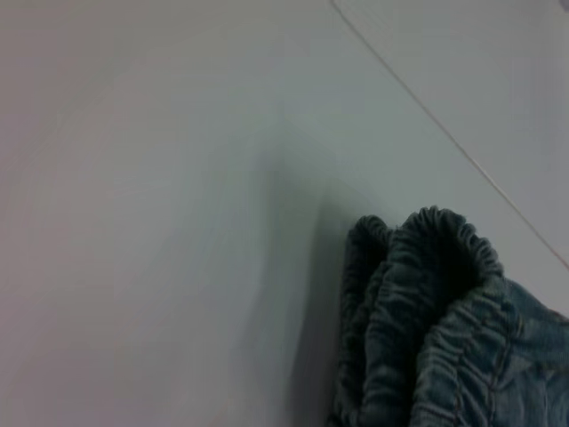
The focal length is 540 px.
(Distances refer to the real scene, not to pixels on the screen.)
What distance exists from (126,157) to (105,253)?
0.037 metres

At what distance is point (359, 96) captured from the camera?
1.035 ft

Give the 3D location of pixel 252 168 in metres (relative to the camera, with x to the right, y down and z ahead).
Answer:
(-0.011, -0.020, 0.230)

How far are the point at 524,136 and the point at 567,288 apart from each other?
5.67 inches

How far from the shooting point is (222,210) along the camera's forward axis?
210mm

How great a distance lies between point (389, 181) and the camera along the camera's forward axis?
0.997 feet

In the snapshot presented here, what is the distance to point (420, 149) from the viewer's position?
1.133ft

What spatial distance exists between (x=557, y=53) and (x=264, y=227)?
0.642 metres

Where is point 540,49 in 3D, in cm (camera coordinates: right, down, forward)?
(31.1, -19.8, 65.1)

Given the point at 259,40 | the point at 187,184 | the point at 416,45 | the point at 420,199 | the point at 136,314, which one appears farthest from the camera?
the point at 416,45

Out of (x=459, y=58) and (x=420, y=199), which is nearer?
(x=420, y=199)

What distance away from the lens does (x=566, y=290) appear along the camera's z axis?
42.7 cm

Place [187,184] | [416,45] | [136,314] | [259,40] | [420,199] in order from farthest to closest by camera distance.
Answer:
[416,45], [420,199], [259,40], [187,184], [136,314]

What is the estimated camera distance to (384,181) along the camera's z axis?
0.985ft

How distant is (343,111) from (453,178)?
0.108 m

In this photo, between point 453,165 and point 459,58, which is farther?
point 459,58

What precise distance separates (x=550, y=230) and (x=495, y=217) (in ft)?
0.324

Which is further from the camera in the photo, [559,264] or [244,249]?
[559,264]

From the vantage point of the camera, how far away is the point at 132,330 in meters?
0.168

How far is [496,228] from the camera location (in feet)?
1.240

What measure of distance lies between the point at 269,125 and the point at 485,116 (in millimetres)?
264

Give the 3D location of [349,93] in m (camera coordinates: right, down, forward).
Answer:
(0.040, -0.070, 0.309)

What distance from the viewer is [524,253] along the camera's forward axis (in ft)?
1.298
